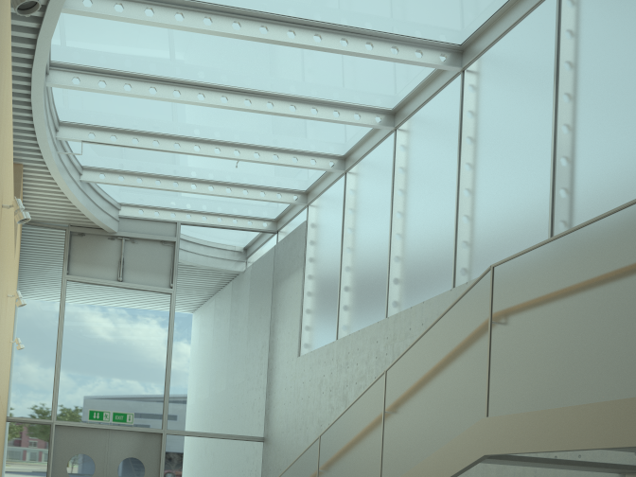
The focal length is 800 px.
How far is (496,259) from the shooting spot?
27.8ft

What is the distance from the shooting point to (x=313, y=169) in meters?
13.6

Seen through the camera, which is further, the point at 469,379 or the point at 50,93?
the point at 50,93

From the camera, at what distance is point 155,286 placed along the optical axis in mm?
14997

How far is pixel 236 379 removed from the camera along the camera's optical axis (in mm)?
14987

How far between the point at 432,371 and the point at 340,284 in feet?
21.5

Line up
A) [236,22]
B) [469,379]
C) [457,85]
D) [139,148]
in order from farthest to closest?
[139,148], [457,85], [236,22], [469,379]

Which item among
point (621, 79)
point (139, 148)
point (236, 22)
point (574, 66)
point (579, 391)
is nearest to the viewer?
point (579, 391)

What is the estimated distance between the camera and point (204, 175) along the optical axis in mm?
13745

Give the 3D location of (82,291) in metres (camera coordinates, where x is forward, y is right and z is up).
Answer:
(14.44, -4.23, -0.91)

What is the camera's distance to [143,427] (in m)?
14.1

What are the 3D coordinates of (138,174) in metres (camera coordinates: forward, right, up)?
(13.62, -2.94, 1.01)

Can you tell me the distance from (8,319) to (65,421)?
12.8 feet

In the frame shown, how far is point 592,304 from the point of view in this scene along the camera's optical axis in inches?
176

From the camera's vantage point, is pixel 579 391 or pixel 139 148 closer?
pixel 579 391

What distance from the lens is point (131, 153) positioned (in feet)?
42.0

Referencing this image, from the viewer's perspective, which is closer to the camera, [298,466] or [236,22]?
[298,466]

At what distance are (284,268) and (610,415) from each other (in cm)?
1132

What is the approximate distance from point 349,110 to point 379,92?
0.53 meters

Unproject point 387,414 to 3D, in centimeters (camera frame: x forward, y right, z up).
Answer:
(654, 58, -143)

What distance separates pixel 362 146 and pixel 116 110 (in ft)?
11.7

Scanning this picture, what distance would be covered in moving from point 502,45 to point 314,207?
5.53 m

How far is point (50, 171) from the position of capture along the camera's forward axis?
1183 centimetres
